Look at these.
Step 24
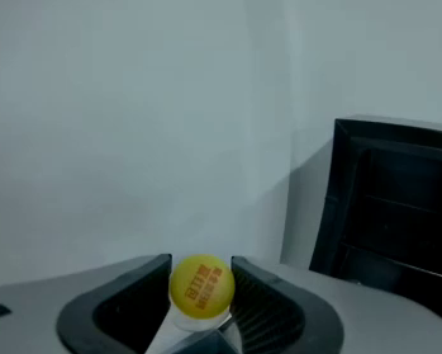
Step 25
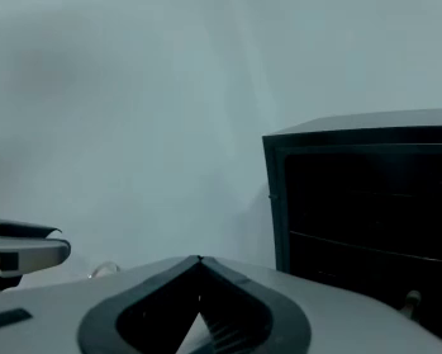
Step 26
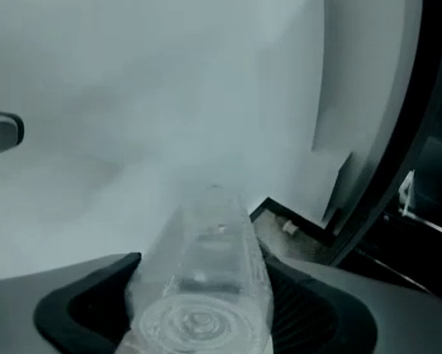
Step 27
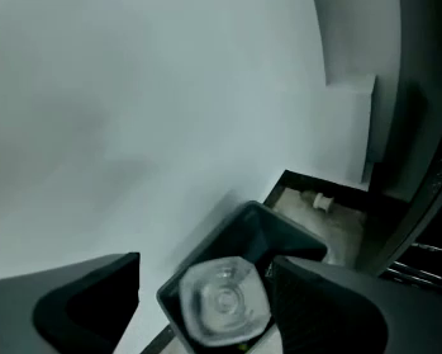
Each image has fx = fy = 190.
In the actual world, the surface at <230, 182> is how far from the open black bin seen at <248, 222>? Straight line: 11.5 cm.
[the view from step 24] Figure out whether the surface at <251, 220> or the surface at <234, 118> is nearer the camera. The surface at <234, 118> is nearer the lens.
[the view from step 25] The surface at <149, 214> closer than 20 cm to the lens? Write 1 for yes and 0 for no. 0
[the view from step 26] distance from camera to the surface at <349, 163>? Looks like 58.4 cm.
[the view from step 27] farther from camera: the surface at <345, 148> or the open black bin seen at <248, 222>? Probably the surface at <345, 148>.
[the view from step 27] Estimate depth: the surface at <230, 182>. Its depth is about 46.8 cm.
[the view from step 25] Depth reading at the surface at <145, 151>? The surface at <145, 151> sits about 52.9 cm away.
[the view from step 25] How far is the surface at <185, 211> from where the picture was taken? 64.0 cm or so.
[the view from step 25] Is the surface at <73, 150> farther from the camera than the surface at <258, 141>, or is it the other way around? the surface at <258, 141>
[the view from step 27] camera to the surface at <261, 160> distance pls I'd estimate 54.2 cm.
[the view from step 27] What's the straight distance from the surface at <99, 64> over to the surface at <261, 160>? Somewhere around 45.2 cm.
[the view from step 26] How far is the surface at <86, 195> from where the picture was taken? I'd estimate 30.4 cm.
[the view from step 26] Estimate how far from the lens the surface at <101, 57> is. About 22.3 cm.
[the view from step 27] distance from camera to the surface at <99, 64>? Roughly 19.6 cm from the viewpoint.
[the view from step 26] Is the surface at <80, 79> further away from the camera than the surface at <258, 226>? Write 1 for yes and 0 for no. 0
